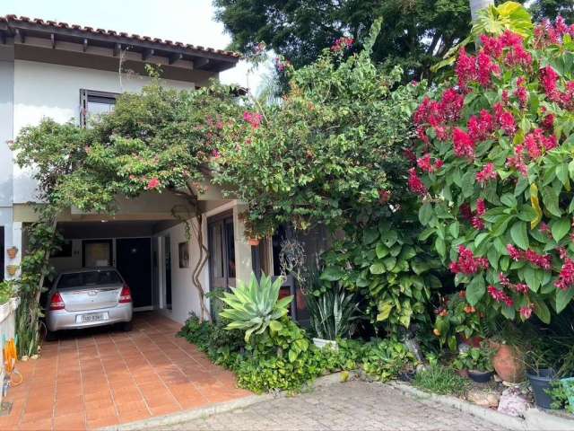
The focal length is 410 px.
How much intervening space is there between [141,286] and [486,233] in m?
11.5

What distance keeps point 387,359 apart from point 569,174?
320 cm

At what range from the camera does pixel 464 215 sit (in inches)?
176

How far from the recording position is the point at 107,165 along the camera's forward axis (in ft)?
20.3

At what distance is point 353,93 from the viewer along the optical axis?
17.2 feet

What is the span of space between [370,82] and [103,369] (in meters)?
5.81

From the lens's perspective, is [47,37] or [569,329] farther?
[47,37]

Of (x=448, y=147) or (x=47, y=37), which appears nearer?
(x=448, y=147)

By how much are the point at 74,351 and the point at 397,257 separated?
247 inches

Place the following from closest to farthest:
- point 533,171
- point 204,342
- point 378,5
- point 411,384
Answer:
point 533,171, point 411,384, point 204,342, point 378,5

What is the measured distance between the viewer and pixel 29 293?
7477mm

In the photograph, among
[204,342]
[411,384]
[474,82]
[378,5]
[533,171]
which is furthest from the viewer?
[378,5]

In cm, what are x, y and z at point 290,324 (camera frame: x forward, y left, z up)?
(549, -4, -146)

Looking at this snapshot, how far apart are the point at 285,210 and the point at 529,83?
3.05m

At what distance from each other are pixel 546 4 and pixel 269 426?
33.8 feet

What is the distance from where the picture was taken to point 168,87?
9203 mm

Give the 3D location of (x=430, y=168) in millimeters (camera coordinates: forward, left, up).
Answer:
(4543, -1581, 520)

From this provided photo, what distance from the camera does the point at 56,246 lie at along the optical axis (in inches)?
308

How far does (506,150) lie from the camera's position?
3854mm

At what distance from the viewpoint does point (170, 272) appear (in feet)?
37.3

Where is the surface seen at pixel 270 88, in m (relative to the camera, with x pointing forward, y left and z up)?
(5.85, 0.24, 1.81)

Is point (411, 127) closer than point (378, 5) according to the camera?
Yes

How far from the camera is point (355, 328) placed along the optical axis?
21.2 feet
